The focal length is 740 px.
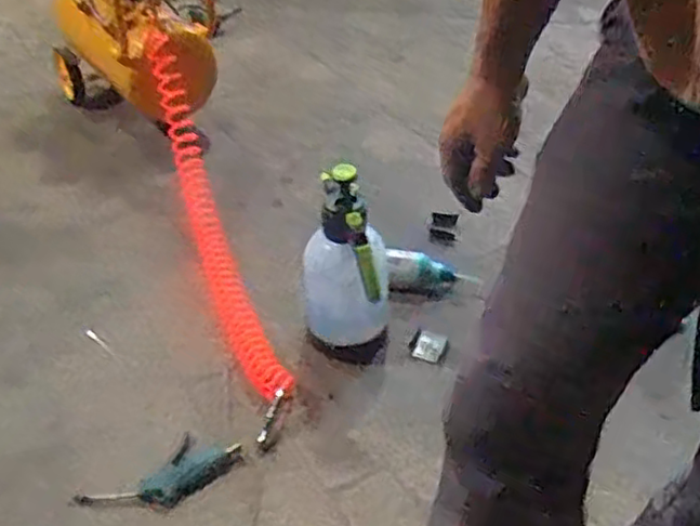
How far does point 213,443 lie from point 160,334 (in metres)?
0.285

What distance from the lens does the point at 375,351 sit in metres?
1.263

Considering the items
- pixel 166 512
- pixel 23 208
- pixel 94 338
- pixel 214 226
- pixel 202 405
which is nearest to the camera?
pixel 166 512

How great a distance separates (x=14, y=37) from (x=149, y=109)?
722 millimetres

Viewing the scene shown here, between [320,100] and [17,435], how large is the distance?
1342mm

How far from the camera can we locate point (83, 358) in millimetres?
1239

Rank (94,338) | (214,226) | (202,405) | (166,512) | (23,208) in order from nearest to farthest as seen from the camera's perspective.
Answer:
(166,512) < (202,405) < (94,338) < (214,226) < (23,208)

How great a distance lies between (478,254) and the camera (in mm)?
1473

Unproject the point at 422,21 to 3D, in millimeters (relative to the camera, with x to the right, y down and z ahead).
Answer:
(236, -787, 2416)

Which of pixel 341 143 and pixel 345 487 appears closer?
pixel 345 487

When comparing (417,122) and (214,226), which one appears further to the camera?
(417,122)

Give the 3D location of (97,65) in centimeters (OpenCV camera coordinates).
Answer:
(-63.7, -49.9, 186.6)

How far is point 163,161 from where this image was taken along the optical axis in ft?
5.736

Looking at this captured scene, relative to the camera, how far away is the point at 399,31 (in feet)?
7.800

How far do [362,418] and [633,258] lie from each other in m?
0.708

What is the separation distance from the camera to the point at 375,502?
104.3cm

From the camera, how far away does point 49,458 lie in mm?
1136

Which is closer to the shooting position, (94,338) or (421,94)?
(94,338)

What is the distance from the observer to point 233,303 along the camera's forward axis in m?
1.293

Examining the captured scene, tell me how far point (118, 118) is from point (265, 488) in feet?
3.669

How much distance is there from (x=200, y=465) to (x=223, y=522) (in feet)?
0.318

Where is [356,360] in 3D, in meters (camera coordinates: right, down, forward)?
(0.011, 0.165, 1.258)

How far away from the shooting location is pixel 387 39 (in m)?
2.347
